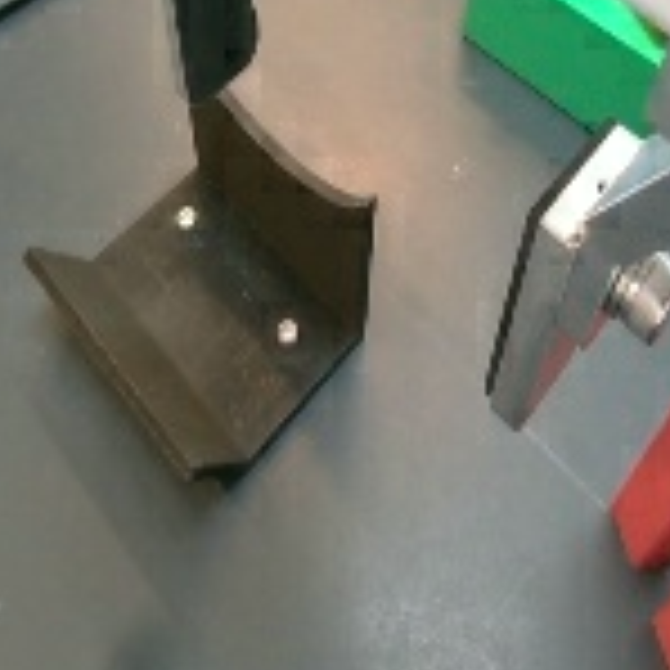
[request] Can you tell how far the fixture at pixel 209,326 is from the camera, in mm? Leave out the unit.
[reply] 336
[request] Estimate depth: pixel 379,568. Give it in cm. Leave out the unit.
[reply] 29.5
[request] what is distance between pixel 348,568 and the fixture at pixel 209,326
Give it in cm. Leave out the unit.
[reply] 10.9
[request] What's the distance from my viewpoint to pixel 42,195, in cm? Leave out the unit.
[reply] 37.8
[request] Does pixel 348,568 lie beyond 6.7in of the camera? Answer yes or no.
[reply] yes
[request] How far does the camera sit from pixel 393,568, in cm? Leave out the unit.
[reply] 29.5
